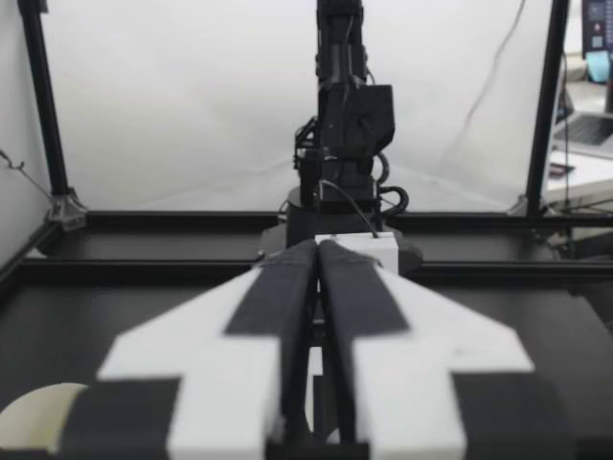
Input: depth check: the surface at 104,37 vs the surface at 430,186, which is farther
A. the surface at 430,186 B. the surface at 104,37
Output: A. the surface at 430,186
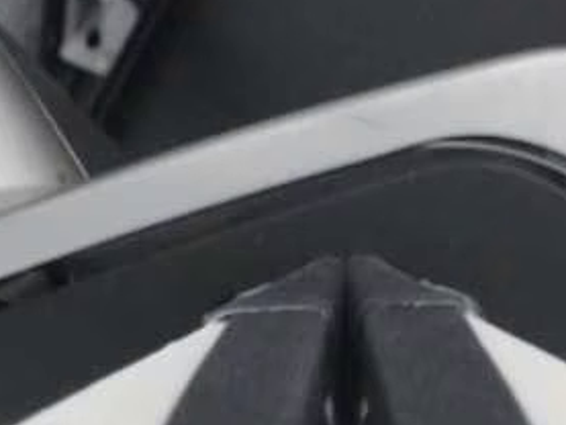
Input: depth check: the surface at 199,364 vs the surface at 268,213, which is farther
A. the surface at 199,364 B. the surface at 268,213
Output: B. the surface at 268,213
